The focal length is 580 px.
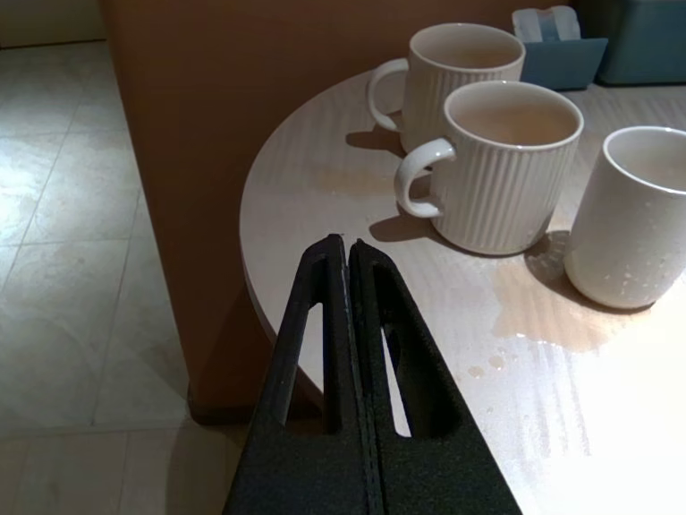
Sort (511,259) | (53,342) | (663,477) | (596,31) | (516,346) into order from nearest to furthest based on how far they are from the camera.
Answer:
(663,477), (516,346), (511,259), (596,31), (53,342)

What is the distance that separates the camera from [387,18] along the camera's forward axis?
695 millimetres

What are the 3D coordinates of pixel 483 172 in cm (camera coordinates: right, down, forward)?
(9.3, -5.7, 40.5)

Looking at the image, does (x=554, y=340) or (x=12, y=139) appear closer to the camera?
(x=554, y=340)

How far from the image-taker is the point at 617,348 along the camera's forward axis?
38.8 cm

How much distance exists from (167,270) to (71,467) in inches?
19.96

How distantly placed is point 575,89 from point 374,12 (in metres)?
0.24

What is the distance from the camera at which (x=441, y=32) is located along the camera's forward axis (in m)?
0.53

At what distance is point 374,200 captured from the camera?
0.50m

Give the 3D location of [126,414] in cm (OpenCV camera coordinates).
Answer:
(-46.6, 33.6, 119.5)

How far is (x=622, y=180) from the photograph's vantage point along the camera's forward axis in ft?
1.18

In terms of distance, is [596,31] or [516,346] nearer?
[516,346]

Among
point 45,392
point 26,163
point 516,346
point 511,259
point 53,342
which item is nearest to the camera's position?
point 516,346

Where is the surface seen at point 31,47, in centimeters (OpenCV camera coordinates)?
(-142.3, -96.1, 256.9)

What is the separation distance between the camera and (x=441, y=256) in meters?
0.45

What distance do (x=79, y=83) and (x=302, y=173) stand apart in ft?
7.00

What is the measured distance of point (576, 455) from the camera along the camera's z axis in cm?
32.5

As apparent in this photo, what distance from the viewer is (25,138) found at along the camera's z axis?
1.95 meters

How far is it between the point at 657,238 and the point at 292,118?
35.6cm

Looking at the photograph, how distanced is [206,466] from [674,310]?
954mm

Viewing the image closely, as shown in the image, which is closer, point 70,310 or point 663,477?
point 663,477

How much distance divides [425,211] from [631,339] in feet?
0.53

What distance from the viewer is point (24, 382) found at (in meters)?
1.22
